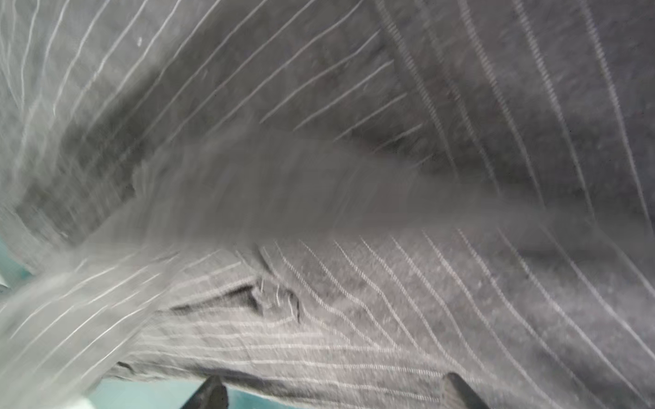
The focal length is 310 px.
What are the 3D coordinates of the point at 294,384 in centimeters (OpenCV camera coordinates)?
(-2.4, 12.0, 21.5)

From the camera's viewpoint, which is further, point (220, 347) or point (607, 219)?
point (220, 347)

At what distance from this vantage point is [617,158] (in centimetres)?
9.5

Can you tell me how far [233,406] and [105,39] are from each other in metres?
0.290

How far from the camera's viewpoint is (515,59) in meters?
0.097

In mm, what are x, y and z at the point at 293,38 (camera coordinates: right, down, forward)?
(-14, -62, 126)

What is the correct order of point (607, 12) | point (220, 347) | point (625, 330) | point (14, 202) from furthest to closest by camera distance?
point (14, 202) → point (220, 347) → point (625, 330) → point (607, 12)

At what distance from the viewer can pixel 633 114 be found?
90mm

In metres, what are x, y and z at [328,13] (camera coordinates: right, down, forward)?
(0.000, -0.065, 0.117)

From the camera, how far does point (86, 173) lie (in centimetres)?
23.7

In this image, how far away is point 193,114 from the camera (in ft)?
0.535

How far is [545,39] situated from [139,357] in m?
0.427

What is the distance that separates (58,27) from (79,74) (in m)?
0.027

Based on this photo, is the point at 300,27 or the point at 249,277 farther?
the point at 249,277

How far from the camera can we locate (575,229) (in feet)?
0.346

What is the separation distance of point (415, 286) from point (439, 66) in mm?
84

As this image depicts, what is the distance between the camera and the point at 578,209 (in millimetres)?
104

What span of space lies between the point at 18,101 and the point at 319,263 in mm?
286

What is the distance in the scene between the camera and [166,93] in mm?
165

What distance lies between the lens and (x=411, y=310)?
0.470ft

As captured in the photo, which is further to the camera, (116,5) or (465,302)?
(116,5)

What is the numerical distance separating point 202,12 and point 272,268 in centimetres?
12.1

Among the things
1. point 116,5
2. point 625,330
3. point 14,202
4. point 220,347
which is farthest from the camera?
point 14,202
